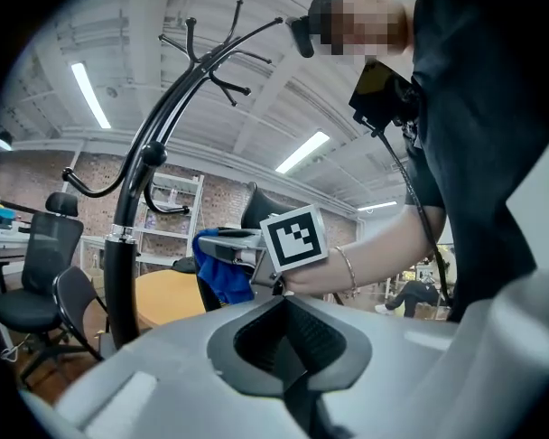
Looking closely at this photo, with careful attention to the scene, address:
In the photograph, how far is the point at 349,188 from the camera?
3418 millimetres

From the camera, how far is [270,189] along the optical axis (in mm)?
3299

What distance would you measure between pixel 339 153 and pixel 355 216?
3.03 meters

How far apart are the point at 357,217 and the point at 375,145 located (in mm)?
3317

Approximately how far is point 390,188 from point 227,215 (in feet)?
12.94

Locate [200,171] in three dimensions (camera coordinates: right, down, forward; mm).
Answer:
(-1554, -1031, 2645)

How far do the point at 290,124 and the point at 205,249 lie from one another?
96.74 inches

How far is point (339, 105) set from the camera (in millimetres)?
1514

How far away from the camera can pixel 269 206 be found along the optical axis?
14.95 inches

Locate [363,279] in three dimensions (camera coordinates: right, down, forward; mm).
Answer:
(121, 81, 156)

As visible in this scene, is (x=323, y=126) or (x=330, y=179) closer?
(x=323, y=126)

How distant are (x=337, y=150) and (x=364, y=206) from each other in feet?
7.66

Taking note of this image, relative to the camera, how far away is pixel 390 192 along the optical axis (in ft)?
10.34

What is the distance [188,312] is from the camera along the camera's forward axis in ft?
1.17

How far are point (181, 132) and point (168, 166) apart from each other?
74.6 centimetres

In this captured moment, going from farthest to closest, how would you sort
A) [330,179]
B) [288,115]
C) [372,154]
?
[330,179]
[372,154]
[288,115]

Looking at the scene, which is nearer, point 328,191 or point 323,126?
point 323,126

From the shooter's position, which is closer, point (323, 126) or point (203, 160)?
point (323, 126)

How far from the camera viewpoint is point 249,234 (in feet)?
0.74

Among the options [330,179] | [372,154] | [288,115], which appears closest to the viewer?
[288,115]

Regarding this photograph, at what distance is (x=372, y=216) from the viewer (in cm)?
422.5

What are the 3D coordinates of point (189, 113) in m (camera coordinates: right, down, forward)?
(-1.481, -1.849, 1.841)

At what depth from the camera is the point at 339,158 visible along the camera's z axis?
2.38m
